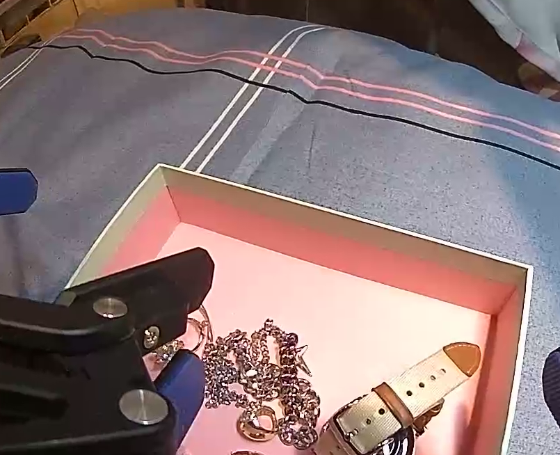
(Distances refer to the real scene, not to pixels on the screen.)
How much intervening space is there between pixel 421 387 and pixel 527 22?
0.406 m

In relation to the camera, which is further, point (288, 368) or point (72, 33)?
point (72, 33)

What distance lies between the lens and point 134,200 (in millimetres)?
214

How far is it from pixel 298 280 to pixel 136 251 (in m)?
0.091

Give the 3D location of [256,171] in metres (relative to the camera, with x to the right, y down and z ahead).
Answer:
(-0.016, -0.037, 0.284)

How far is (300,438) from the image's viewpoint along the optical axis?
177mm

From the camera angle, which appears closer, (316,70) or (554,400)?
(554,400)

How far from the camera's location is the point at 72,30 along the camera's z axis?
1.419ft

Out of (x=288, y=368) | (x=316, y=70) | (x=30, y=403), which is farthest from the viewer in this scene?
(x=316, y=70)

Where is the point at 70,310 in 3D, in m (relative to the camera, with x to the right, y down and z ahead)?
(-0.040, 0.015, 0.072)

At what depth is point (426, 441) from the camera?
0.168m

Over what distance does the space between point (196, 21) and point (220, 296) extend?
1.094ft

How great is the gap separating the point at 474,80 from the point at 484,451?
0.301 metres

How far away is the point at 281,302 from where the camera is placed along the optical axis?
22.3 cm

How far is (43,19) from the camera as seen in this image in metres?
2.352

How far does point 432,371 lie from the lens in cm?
14.0

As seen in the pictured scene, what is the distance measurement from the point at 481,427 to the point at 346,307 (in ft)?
0.300

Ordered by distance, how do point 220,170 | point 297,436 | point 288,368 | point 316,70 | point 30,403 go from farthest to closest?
1. point 316,70
2. point 220,170
3. point 288,368
4. point 297,436
5. point 30,403

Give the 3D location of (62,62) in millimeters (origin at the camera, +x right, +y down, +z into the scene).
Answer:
(-243, -172, 395)

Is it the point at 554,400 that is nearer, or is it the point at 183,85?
the point at 554,400

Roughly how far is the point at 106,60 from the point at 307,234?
0.314m

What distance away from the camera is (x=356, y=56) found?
1.145ft

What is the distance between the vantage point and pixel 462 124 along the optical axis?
286mm
